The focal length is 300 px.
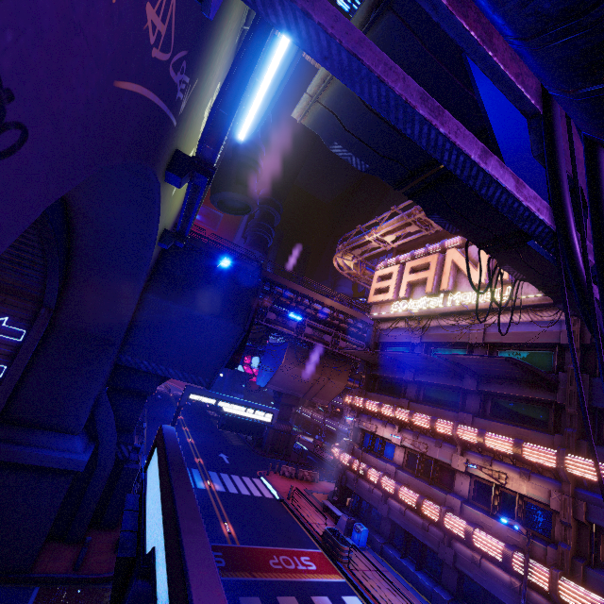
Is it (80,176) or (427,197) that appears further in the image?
(427,197)

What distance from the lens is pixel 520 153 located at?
4.19m

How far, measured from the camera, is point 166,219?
1012 cm

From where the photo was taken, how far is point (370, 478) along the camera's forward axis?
72.2 ft

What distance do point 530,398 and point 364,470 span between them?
40.5ft

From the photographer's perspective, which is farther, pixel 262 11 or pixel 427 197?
pixel 427 197

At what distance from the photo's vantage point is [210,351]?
51.9 ft

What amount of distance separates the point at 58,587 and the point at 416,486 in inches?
725

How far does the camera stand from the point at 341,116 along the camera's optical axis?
26.1ft

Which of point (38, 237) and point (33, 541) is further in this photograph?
point (33, 541)

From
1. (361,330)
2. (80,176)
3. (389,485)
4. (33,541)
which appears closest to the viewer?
(80,176)

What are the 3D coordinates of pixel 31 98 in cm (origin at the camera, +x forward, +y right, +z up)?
(155, -139, 104)

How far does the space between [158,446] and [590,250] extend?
6.83 meters

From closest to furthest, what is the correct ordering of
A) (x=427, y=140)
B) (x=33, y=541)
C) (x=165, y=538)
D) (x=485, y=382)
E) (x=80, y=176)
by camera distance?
(x=427, y=140) → (x=80, y=176) → (x=165, y=538) → (x=33, y=541) → (x=485, y=382)

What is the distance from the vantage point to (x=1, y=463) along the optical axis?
35.0 feet

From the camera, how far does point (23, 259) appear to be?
10602 mm

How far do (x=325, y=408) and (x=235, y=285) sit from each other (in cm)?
5317

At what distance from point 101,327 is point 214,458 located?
22.7m

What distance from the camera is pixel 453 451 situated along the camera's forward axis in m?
18.3

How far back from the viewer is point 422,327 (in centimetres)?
2334

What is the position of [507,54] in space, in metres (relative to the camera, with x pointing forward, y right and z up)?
(2.58, 1.75, 2.11)

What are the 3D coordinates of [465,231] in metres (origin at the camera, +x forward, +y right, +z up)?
(10.88, 5.90, 2.53)

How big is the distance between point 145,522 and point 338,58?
5.69 meters
